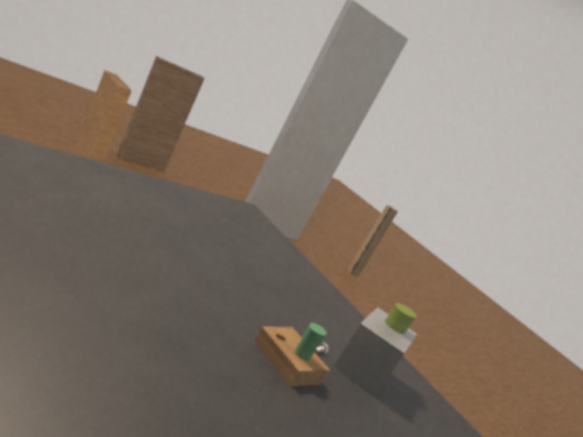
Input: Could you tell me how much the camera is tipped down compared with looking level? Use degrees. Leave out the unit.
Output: 15
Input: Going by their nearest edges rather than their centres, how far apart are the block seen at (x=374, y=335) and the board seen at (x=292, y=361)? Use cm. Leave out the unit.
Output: 4.0
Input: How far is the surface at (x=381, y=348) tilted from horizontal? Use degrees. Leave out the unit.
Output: 89
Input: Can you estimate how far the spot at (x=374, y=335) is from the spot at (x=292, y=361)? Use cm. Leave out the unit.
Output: 9.2
